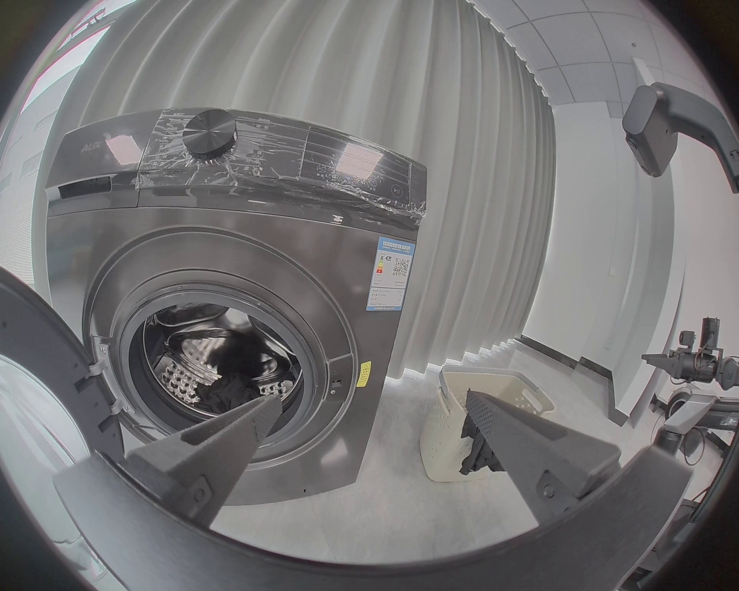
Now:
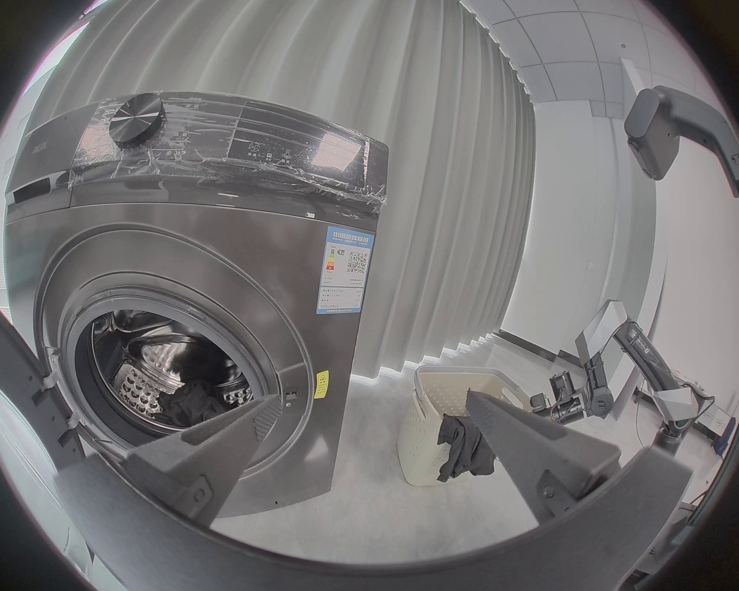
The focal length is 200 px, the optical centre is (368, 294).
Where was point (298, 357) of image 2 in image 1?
[346, 348]
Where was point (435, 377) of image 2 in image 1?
[459, 376]
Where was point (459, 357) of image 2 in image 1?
[481, 361]
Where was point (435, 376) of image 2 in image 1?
[459, 376]
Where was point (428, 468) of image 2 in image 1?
[450, 462]
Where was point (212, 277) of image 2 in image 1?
[281, 277]
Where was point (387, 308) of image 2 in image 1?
[413, 311]
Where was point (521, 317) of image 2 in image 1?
[544, 324]
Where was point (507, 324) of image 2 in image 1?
[528, 330]
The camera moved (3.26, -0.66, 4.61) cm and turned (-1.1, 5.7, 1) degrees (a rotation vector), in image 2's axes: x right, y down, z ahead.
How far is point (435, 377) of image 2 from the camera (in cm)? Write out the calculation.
Same point in image 1: (459, 376)
Lens distortion: too large to triangulate
Depth ~ 64.2 cm
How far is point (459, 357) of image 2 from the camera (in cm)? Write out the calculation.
Same point in image 1: (481, 361)
Lens distortion: too large to triangulate
Depth ~ 144.8 cm
